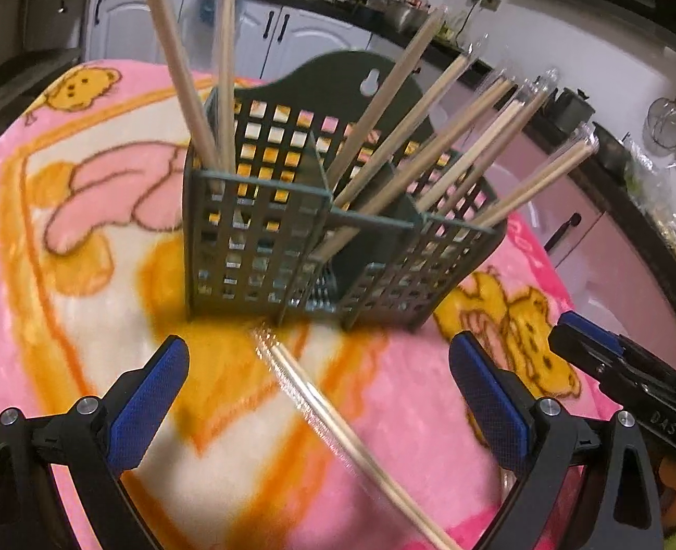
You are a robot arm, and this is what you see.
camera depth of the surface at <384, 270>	0.184 m
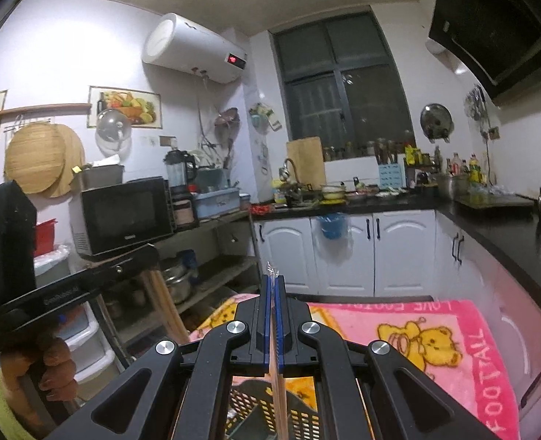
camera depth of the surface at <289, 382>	0.359 m
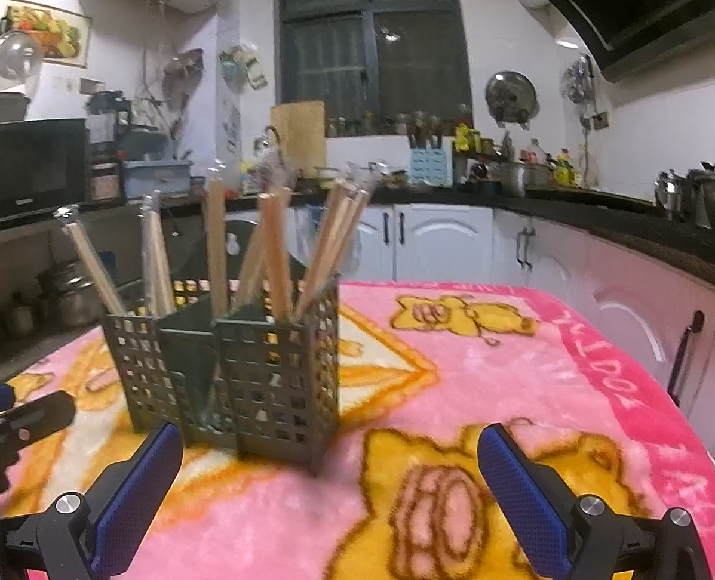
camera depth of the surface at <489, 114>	1.756 m
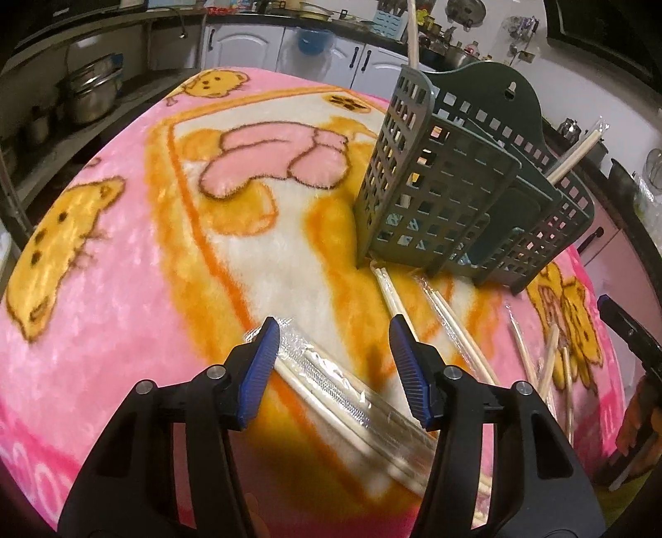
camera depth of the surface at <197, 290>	0.129 m
